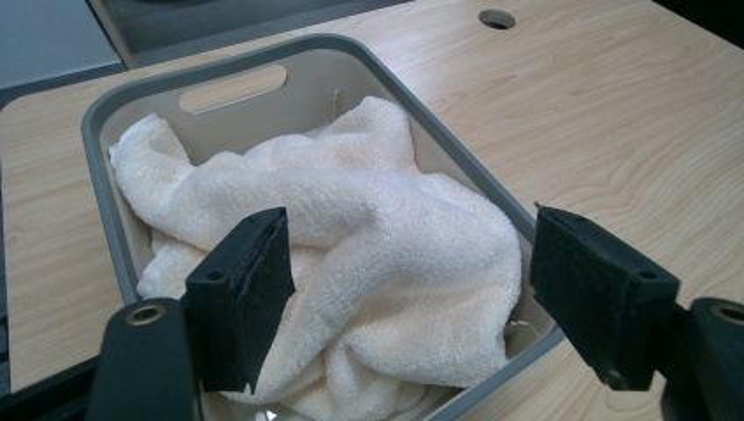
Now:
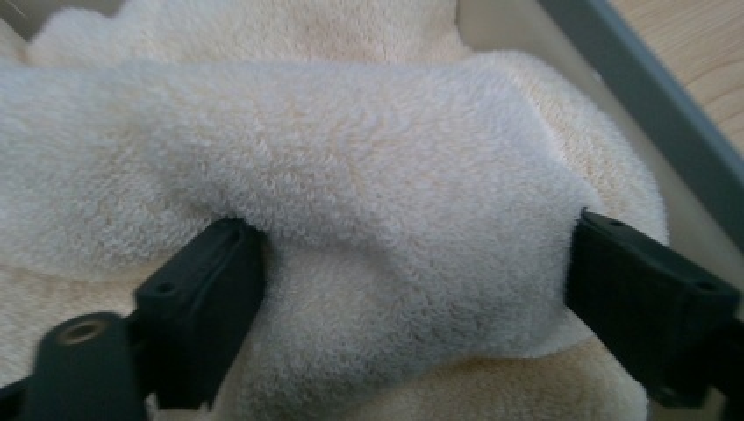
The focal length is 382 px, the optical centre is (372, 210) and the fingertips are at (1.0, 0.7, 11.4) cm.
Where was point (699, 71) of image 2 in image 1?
[560, 191]
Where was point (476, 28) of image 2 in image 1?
[425, 163]
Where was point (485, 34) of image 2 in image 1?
[428, 166]
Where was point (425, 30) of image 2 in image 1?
[398, 162]
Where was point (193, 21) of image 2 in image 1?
[292, 156]
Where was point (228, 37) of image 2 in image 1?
[308, 162]
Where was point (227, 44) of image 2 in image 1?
[307, 165]
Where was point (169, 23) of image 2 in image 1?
[280, 156]
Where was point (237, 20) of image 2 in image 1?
[313, 155]
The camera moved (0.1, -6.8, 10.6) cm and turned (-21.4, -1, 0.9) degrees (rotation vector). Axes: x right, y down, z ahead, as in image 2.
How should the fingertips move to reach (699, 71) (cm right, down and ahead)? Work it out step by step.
Match in image 1: (560, 191)
Lens distortion: small
Corrected for the turn = (560, 191) rotated by (21.4, 1, -0.9) degrees = (586, 33)
Shift in x = 586 - 699 = -113 px
Pixels from centre = 586 - 372 = 214 px
Depth = (focal length * move right - pixels from centre * move ahead) / shift = (382 * 0.1 - 214 * 10.6) / (-113) = (38.2 - 2268.4) / (-113) = -2230.2 / (-113) = 19.7 cm
Right of the camera ≈ 17.0 cm
Down from the camera ≈ -7.3 cm
Offset = (right, down, depth) - fingertips = (17.0, -7.3, 19.7) - (1.0, 0.7, 11.4) = (16.0, -8.0, 8.3) cm
Between the fingers? no
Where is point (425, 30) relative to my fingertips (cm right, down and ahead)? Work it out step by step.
Match in image 1: (398, 162)
Lens distortion: small
Corrected for the turn = (398, 162) rotated by (21.4, 1, -0.9) degrees = (407, 1)
Shift in y = 1 - 30 = -29 px
Pixels from centre = 1 - 210 = -209 px
Depth = (focal length * move down - pixels from centre * move ahead) / shift = (382 * (-6.8) - (-209) * 10.6) / (-29) = (-2597.6 - (-2215.4)) / (-29) = -382.2 / (-29) = 13.2 cm
Right of the camera = (x - centre x) * depth / focal length = (425 - 372) * 13.2 / 382 = 1.8 cm
Down from the camera = (y - centre y) * depth / focal length = (30 - 210) * 13.2 / 382 = -6.2 cm
Offset = (right, down, depth) - fingertips = (1.8, -6.2, 13.2) - (1.0, 0.7, 11.4) = (0.8, -6.9, 1.8) cm
Between the fingers? no
